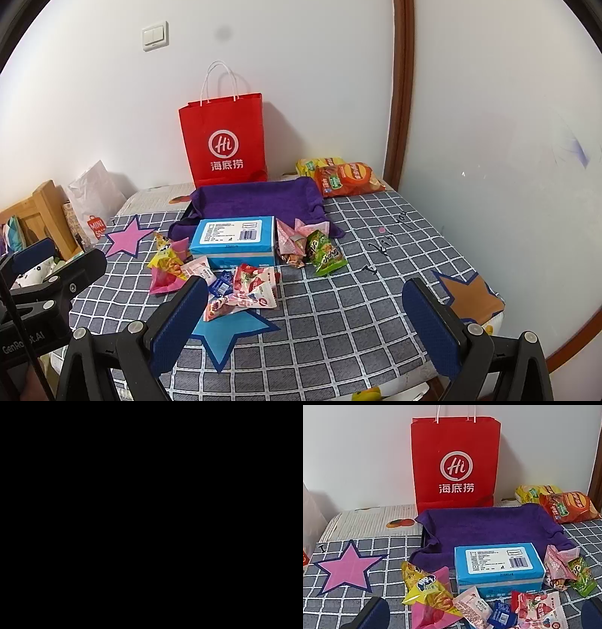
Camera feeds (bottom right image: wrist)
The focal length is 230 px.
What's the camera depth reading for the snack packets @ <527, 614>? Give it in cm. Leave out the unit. 34.8
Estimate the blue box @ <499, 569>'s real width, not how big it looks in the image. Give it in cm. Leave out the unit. 9.9
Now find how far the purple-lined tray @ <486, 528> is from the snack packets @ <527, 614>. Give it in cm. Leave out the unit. 30.6
